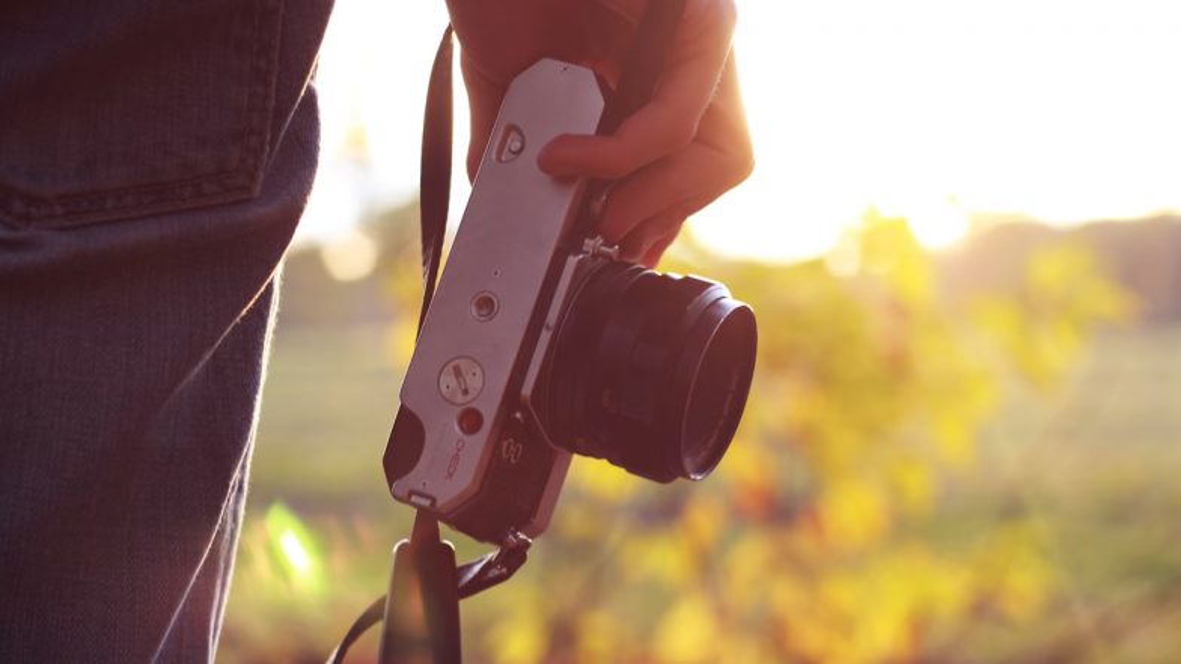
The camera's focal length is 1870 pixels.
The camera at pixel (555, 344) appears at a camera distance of 21 inches.
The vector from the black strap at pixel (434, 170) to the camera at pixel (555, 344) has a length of 3 inches.
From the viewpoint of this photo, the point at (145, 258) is 17 inches away.
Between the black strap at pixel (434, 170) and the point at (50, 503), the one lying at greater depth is the black strap at pixel (434, 170).
